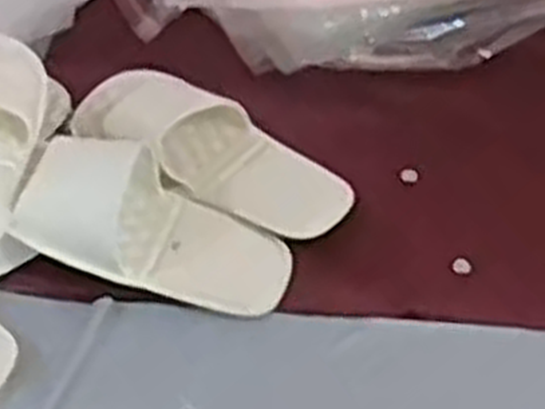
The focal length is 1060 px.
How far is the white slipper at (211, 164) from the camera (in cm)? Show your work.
Opposite edges: (95, 87), (343, 218)
True size parallel to the image plane ≈ 25.0 cm
Apparent size = √((343 - 95)² + (218 - 87)²) = 280 px
Depth = focal length · true size / apparent size = 1060 · 25.0 / 280 = 94.6 cm
